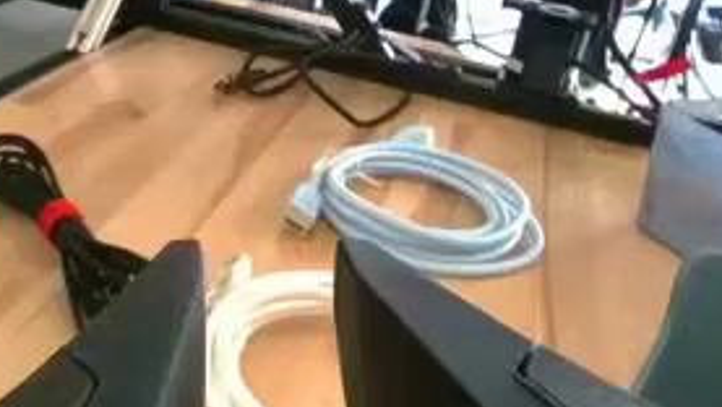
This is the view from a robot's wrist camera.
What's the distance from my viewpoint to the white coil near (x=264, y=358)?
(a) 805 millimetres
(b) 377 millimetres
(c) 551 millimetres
b

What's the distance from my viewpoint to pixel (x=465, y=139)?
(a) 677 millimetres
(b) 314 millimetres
a

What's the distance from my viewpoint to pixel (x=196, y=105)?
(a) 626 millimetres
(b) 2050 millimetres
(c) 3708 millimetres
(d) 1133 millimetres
a

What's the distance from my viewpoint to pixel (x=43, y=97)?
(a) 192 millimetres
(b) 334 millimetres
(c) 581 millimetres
c

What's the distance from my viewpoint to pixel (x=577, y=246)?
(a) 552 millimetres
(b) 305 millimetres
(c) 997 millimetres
a

